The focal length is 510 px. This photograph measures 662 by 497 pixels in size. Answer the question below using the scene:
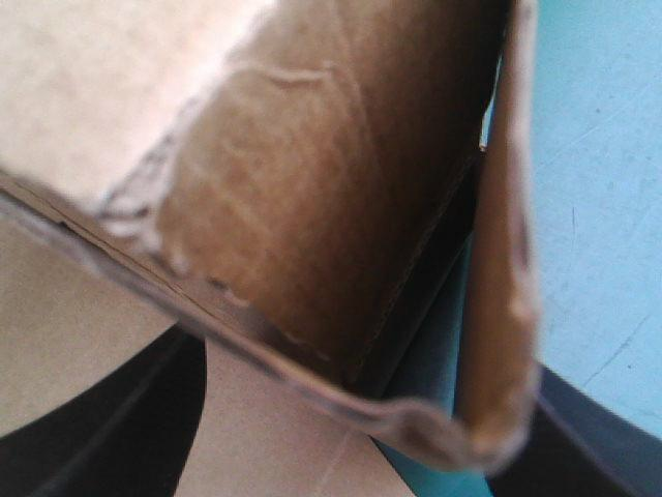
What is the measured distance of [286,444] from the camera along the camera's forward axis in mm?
217

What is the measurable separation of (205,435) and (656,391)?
0.600ft

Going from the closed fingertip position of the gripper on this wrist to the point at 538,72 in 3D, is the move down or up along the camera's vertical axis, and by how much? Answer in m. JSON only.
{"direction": "up", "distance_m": 0.107}

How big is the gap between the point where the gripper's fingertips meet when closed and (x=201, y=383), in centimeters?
3.1

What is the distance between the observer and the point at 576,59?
0.825ft

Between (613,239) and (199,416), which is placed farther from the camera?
(613,239)

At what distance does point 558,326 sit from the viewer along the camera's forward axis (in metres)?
0.210

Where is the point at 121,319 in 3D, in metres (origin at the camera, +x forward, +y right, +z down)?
(0.256, -0.104, 0.047)

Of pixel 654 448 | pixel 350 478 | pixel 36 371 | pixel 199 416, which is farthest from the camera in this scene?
pixel 36 371

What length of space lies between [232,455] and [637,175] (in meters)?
0.213

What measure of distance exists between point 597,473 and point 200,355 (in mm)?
81

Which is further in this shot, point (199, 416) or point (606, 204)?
point (606, 204)

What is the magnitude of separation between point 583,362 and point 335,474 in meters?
0.108

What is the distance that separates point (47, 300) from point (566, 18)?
304 millimetres

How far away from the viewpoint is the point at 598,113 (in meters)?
0.239

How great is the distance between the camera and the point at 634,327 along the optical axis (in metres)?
0.204

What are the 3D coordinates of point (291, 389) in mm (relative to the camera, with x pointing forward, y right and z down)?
(224, -17, 72)

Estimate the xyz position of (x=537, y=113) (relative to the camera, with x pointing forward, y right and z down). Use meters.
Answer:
(0.246, 0.099, -0.053)

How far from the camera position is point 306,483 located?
21.0 centimetres

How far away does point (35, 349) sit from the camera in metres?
0.261

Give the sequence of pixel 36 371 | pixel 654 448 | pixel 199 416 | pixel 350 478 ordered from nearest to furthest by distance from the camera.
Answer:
pixel 654 448 → pixel 199 416 → pixel 350 478 → pixel 36 371

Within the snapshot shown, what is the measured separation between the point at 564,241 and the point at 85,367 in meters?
0.231

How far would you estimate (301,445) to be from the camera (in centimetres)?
21.6

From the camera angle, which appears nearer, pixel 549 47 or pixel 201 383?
pixel 201 383

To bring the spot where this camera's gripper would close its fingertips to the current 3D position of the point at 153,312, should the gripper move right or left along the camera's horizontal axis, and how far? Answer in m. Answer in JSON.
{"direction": "left", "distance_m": 0.088}

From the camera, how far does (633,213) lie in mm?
219

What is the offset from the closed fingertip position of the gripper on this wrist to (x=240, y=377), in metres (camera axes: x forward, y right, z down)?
(0.110, -0.042, 0.037)
